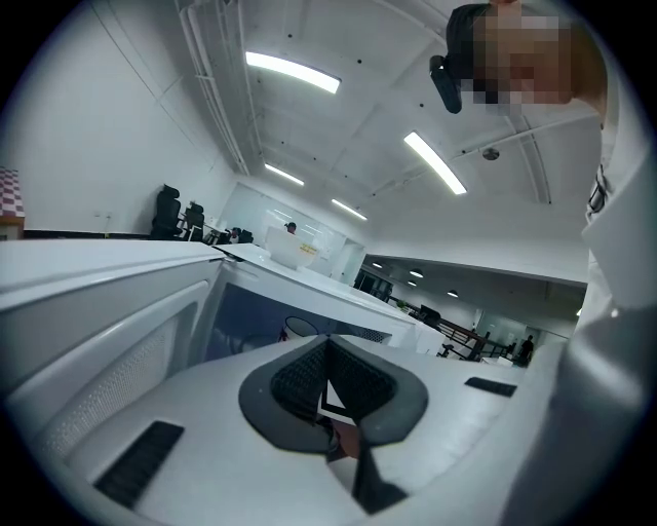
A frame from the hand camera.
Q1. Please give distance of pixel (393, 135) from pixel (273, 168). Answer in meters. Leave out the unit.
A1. 3.18

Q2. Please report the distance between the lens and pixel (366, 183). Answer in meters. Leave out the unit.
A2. 4.22

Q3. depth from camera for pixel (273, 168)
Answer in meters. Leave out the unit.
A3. 3.86

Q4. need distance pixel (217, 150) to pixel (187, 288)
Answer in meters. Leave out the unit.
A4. 4.73

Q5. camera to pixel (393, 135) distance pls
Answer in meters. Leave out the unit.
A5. 2.27

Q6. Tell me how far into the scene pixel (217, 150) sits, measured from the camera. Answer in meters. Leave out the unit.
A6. 2.88

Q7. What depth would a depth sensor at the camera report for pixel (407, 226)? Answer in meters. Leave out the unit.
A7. 4.07

